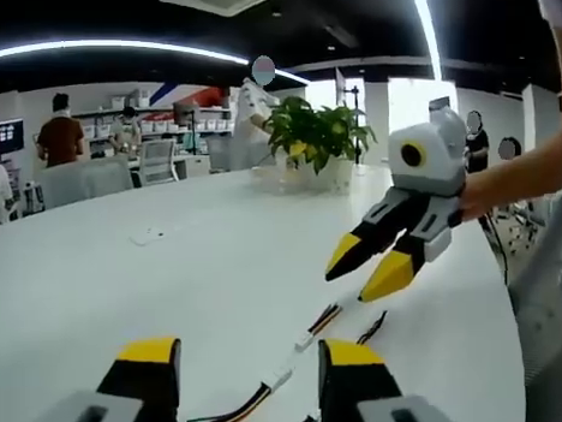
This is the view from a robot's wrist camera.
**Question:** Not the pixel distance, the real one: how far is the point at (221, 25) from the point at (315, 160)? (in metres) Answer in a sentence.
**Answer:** In the real scene, the point at (221, 25) and the point at (315, 160) are separated by 4.027 metres, point to point.

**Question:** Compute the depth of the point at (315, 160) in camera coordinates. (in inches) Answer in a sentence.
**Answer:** Along the camera's viewing axis, the point at (315, 160) is 30.7 inches out.

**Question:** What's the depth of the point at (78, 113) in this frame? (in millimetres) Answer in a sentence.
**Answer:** The point at (78, 113) sits 3711 millimetres from the camera.

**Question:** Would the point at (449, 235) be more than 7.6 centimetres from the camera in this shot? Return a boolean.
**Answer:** True

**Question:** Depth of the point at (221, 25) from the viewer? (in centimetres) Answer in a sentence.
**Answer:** Relative to the camera, the point at (221, 25) sits at a depth of 332.2 centimetres.

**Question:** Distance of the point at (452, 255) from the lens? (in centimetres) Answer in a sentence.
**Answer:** The distance from the camera to the point at (452, 255) is 37.6 centimetres.

